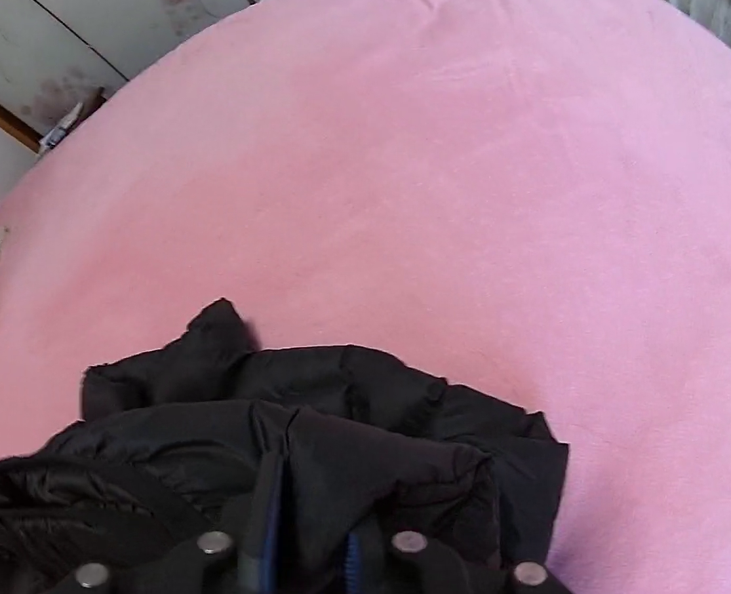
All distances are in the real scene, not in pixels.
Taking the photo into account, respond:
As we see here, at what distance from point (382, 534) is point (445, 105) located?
0.393 m

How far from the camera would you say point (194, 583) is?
54 mm

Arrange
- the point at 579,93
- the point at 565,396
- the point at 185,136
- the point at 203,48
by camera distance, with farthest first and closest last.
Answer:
the point at 203,48 → the point at 185,136 → the point at 579,93 → the point at 565,396

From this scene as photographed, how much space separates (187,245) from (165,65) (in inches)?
31.26

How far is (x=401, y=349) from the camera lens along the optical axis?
0.276 meters

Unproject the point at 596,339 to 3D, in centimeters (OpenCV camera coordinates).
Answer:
(15.0, 2.1, 23.0)

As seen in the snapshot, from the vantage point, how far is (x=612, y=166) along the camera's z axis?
0.278 m

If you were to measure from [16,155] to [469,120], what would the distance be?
220.1 centimetres

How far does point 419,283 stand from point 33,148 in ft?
7.576

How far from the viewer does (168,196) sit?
516mm

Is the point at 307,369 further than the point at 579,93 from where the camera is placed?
No

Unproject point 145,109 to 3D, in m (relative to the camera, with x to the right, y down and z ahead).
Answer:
(-0.475, -0.450, 0.761)

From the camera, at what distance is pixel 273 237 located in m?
0.378

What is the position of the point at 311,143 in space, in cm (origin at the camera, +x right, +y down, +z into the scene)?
(-5.4, -17.2, 42.6)

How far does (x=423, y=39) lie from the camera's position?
461 mm

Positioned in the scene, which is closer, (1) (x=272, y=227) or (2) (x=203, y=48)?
(1) (x=272, y=227)

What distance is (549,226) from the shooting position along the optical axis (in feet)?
0.905

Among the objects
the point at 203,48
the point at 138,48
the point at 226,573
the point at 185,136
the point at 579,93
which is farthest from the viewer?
the point at 138,48

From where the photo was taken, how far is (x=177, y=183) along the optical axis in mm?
521

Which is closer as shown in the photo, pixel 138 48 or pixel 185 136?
pixel 185 136

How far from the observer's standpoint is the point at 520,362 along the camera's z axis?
243 mm

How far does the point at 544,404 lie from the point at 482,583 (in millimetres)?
182

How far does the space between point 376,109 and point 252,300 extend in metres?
0.246
